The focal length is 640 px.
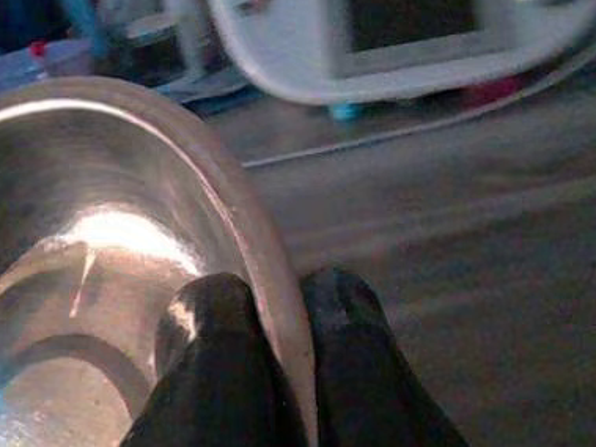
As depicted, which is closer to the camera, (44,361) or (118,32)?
(44,361)

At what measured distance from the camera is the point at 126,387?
0.434 ft

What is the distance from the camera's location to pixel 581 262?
10.60 inches

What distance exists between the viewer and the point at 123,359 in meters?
0.14

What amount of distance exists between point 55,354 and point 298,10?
344 mm

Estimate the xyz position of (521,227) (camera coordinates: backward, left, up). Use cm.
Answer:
(-30.1, -9.9, -0.2)

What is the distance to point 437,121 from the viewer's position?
0.41 meters

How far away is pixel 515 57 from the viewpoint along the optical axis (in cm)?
40.7

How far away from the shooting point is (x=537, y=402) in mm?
208

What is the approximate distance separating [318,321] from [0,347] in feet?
0.38

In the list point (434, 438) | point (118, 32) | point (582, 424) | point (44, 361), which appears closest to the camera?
point (434, 438)

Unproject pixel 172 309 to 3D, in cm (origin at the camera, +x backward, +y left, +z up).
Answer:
(-8.5, 1.7, -1.2)

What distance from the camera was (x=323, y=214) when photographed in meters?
0.35

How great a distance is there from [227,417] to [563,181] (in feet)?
0.99

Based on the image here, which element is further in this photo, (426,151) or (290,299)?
(426,151)

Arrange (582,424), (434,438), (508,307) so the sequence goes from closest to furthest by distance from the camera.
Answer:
(434,438) → (582,424) → (508,307)

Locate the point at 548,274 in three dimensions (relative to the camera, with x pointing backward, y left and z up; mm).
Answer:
(-265, -98, -21)

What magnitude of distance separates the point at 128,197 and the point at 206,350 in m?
0.08

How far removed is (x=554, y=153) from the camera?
0.36 metres

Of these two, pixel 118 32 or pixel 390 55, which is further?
pixel 118 32

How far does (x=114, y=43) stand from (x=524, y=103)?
400 millimetres

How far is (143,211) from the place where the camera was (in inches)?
5.49

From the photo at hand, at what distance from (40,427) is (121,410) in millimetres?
28
